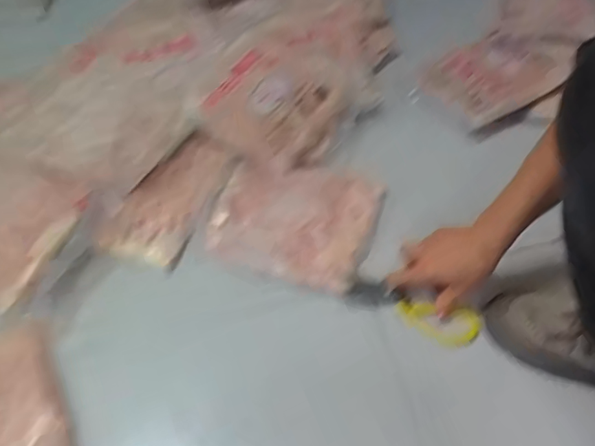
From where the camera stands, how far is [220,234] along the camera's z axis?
2.483 feet

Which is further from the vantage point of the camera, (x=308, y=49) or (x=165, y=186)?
(x=308, y=49)

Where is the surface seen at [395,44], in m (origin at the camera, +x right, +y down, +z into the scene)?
(0.228, -0.414, 1.144)

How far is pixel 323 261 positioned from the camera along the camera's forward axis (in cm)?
71.9

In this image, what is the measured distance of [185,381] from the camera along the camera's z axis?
2.059ft

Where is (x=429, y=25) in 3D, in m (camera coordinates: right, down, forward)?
(0.317, -0.476, 1.185)

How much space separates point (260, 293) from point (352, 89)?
448mm

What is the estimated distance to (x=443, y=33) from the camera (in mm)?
1193

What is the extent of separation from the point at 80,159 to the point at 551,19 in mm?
1045

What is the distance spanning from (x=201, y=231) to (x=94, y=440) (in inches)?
13.02

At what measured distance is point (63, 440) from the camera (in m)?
0.576

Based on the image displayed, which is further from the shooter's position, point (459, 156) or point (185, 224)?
point (459, 156)

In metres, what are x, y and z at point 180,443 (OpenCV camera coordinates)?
(-0.142, 0.267, 0.595)

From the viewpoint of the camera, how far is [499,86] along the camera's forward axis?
984 mm

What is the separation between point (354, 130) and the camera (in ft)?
2.929

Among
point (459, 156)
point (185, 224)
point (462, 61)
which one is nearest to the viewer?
point (185, 224)

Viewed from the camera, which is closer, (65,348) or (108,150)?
(65,348)

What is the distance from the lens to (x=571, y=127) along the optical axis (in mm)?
346

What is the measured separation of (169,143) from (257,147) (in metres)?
0.156

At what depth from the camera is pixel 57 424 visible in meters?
0.586

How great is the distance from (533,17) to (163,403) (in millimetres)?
1122

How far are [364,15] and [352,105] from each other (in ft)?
1.706

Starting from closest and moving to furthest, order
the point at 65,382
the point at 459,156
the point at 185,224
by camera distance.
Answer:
the point at 65,382 < the point at 185,224 < the point at 459,156
